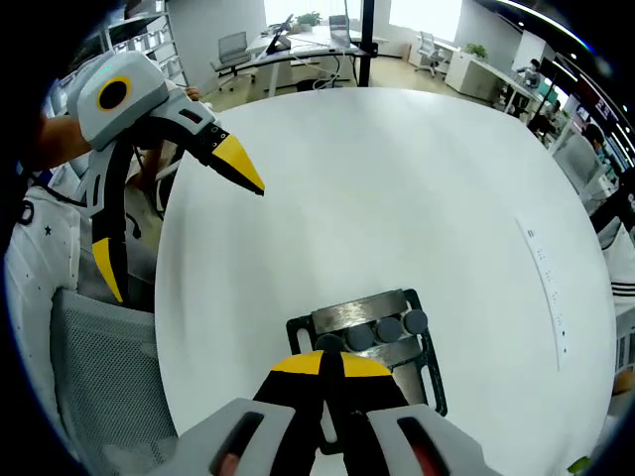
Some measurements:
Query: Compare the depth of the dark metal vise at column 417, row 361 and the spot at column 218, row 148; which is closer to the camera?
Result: the spot at column 218, row 148
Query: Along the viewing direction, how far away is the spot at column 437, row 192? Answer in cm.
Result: 26.6 cm
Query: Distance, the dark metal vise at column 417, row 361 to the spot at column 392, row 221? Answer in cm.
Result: 16.1 cm
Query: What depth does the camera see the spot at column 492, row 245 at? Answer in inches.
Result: 9.1 in
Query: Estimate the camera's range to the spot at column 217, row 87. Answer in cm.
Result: 211.0 cm
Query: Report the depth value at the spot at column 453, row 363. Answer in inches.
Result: 6.8 in
